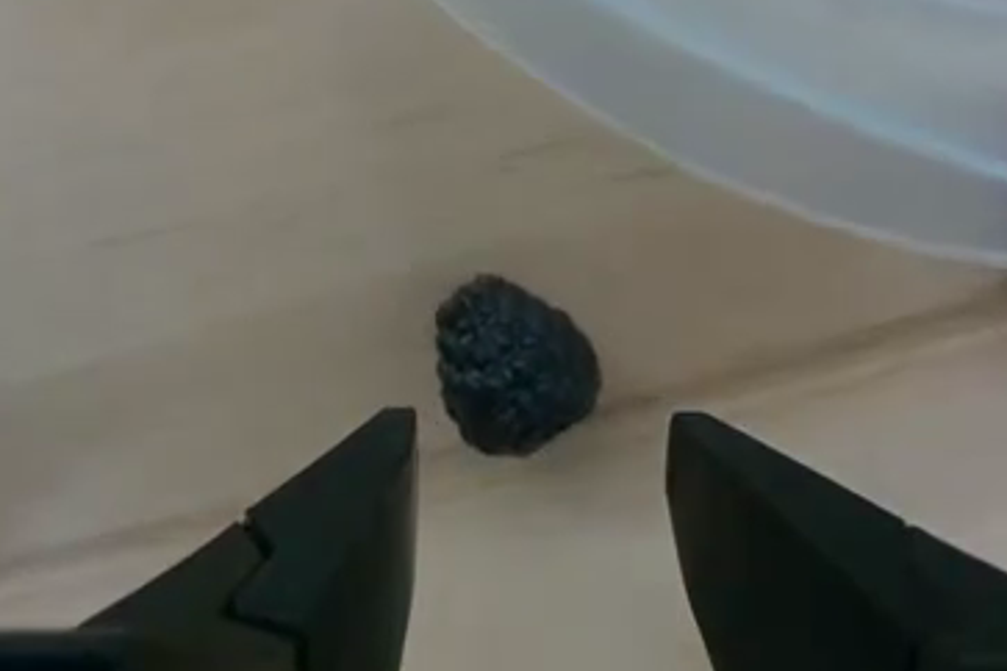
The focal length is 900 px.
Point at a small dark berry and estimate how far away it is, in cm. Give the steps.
Location: (514, 361)
Endpoints: (458, 287), (556, 435)
Apparent span = √((556 - 458)² + (435 - 287)²) = 178 px
Real span ≈ 2.9 cm
Depth = focal length · real span / apparent span = 900 · 2.9 / 178 = 14.7 cm
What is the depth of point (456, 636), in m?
0.165
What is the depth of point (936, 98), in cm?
14.2
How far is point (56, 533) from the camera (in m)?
0.164
